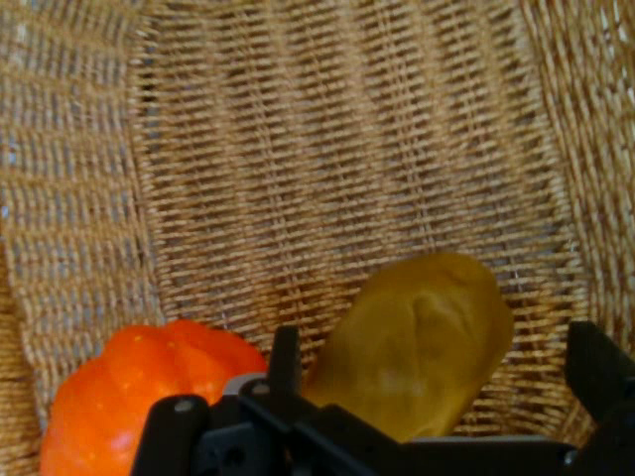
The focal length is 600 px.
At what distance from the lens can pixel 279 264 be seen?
0.255m

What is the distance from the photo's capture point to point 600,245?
220 mm

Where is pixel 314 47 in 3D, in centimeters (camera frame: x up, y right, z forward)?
(8.2, -0.2, 25.8)

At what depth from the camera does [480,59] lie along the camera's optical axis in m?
0.240

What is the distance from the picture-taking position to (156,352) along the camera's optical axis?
20.3 cm

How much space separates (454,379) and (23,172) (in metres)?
0.185

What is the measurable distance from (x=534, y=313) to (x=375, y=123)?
0.322 ft

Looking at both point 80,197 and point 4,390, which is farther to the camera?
point 80,197

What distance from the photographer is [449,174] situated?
0.240m

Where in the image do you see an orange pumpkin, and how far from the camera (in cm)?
[140,388], 19.3 cm

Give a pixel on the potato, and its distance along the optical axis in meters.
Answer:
(418, 343), 0.185 meters

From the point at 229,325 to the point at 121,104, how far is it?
11.2 centimetres

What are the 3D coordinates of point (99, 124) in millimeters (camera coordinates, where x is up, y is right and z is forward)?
(50, -97, 269)

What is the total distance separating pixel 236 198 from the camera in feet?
0.861

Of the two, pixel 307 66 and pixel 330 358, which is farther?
pixel 307 66

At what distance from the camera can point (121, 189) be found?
10.58 inches

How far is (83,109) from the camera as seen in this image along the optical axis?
0.876ft

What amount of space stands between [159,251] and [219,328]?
45mm

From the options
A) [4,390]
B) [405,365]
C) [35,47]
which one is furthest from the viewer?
[35,47]
